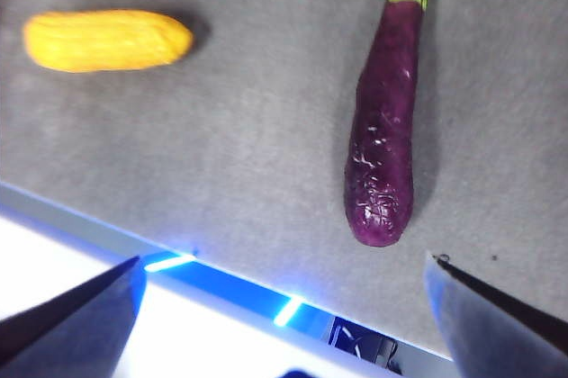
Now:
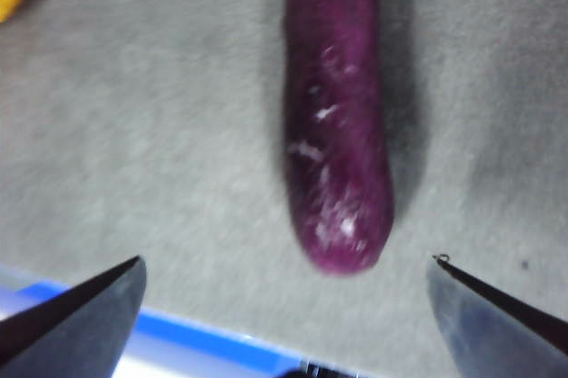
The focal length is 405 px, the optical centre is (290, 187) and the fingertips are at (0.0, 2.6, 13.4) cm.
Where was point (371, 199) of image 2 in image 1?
[400, 195]
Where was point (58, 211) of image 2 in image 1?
[175, 191]
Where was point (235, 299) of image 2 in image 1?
[292, 265]
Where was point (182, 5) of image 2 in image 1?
[290, 69]
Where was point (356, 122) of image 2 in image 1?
[396, 150]
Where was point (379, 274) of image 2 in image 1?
[397, 256]
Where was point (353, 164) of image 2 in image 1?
[391, 173]
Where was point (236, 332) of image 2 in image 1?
[288, 291]
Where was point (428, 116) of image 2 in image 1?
[439, 155]
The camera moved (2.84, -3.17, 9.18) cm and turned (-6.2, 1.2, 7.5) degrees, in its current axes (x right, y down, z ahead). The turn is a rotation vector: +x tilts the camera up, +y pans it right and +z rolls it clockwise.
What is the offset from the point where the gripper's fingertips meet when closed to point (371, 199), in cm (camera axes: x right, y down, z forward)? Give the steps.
In image 1: (400, 195)
Lens distortion: small
Corrected for the turn = (400, 195) rotated by (6.2, -1.2, -7.5) degrees = (389, 137)
Parallax in y = 137 − 199 = -62 px
Pixels from centre = 137 − 187 = -50 px
Depth = (focal length × move down − pixels from centre × move ahead) ÷ parallax = (405 × (-3.17) − (-50) × 9.18) ÷ (-62) = (-1283.85 − (-459)) ÷ (-62) = -824.85 ÷ (-62) = 13.3 cm
Right of the camera = (x − centre x) × depth ÷ focal length = (371 − 290) × 13.3 ÷ 405 = 2.7 cm
Down from the camera = (y − centre y) × depth ÷ focal length = (199 − 187) × 13.3 ÷ 405 = 0.4 cm
Offset = (right, down, depth) − fingertips = (2.7, 0.4, 13.3) − (0.0, 2.6, 13.4) = (2.7, -2.2, -0.1) cm
Would closing now pinch that exact spot? no
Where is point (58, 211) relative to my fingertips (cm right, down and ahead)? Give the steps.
In image 1: (175, 191)
Lens distortion: small
Corrected for the turn = (175, 191) rotated by (6.2, -1.2, -7.5) degrees = (164, 163)
Parallax in x = 164 − 58 = 106 px
Pixels from centre = 164 − 290 = -126 px
Depth = (focal length × move right − pixels from centre × move ahead) ÷ parallax = (405 × 2.84 − (-126) × 9.18) ÷ 106 = (1150.2 − (-1156.68)) ÷ 106 = 2306.88 ÷ 106 = 21.8 cm
Right of the camera = (x − centre x) × depth ÷ focal length = (58 − 290) × 21.8 ÷ 405 = -12.5 cm
Down from the camera = (y − centre y) × depth ÷ focal length = (211 − 187) × 21.8 ÷ 405 = 1.3 cm
Offset = (right, down, depth) − fingertips = (-12.5, 1.3, 21.8) − (0.0, 2.6, 13.4) = (-12.5, -1.3, 8.4) cm
Would closing now pinch that exact spot? no
